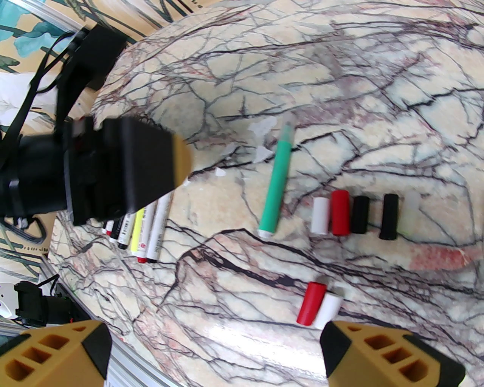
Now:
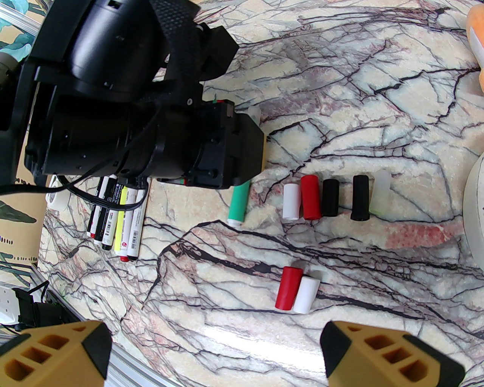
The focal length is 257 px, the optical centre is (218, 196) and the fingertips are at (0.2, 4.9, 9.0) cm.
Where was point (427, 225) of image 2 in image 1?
[449, 248]
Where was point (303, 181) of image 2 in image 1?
[334, 196]
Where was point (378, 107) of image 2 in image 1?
[411, 123]
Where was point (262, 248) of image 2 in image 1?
[287, 261]
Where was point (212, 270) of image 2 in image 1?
[233, 279]
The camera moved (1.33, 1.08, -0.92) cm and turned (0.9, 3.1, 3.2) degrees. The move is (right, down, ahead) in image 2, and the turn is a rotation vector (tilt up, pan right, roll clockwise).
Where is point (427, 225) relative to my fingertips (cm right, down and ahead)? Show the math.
Same point in image 1: (449, 248)
Lens distortion: too large to triangulate
Depth ≈ 15.4 cm
Right of the camera ≈ 17.5 cm
Down from the camera ≈ 2.5 cm
Offset = (right, down, depth) − fingertips = (17.5, 2.5, 15.4) − (0.2, 4.9, 9.0) = (17.3, -2.4, 6.4) cm
Is that point where the fingertips would close? no
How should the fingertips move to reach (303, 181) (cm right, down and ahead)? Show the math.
Same point in image 1: (334, 196)
Lens distortion: too large to triangulate
Depth ≈ 21.6 cm
Right of the camera ≈ 7.5 cm
Down from the camera ≈ -1.2 cm
Offset = (right, down, depth) − fingertips = (7.5, -1.2, 21.6) − (0.2, 4.9, 9.0) = (7.3, -6.1, 12.6) cm
Is that point where the fingertips would close? no
